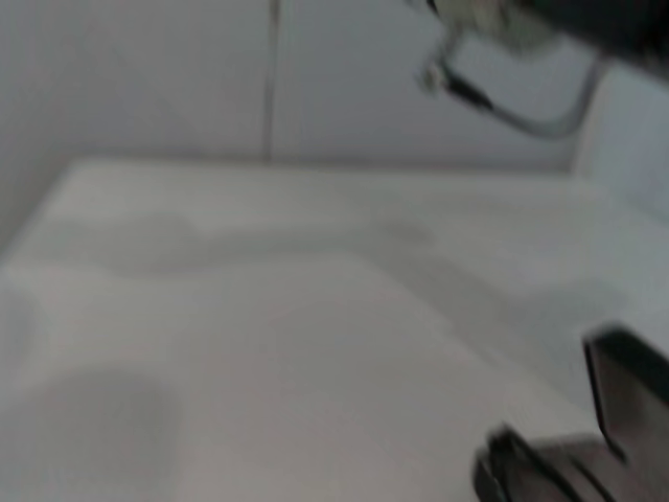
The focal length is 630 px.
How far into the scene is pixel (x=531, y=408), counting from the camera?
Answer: About 39.0 centimeters.
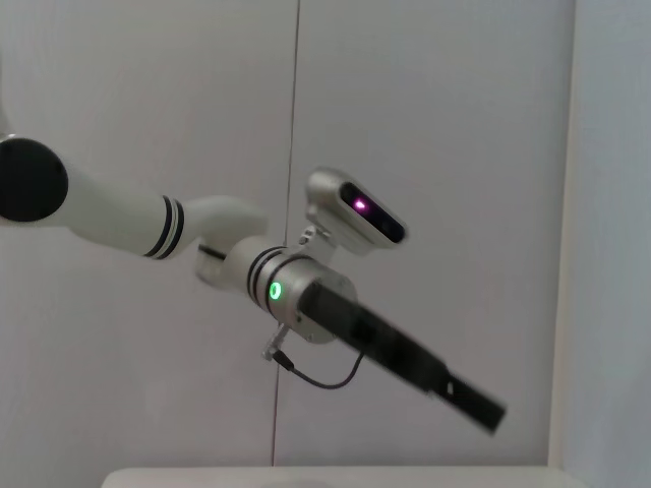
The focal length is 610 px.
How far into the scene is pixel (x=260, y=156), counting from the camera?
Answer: About 72.8 centimeters.
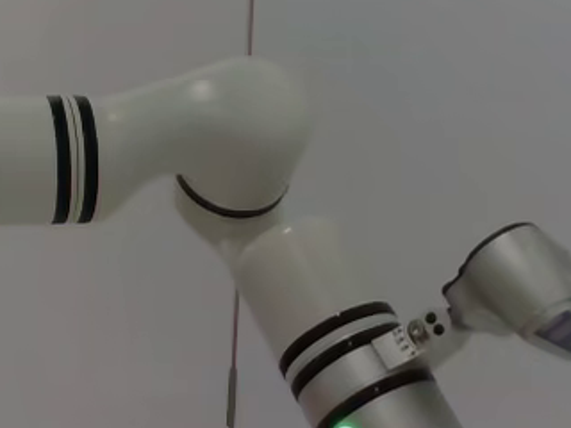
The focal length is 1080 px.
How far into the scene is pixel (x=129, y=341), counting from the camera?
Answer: About 72.5 centimeters.
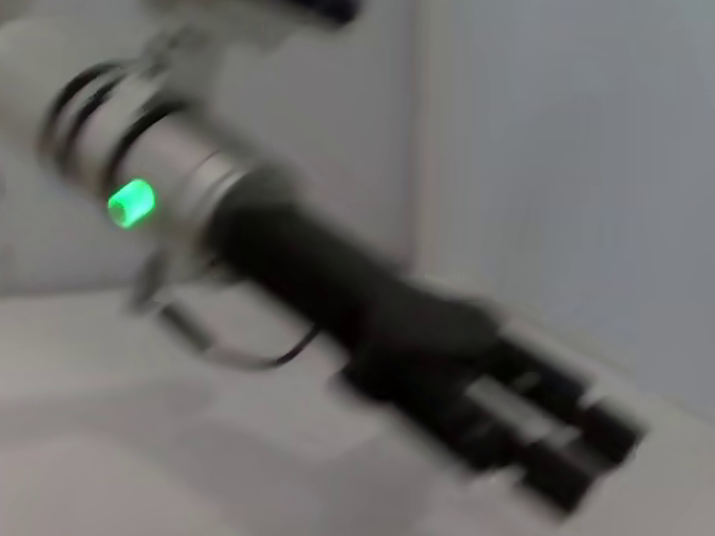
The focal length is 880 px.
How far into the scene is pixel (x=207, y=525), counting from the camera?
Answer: About 49.6 centimeters.
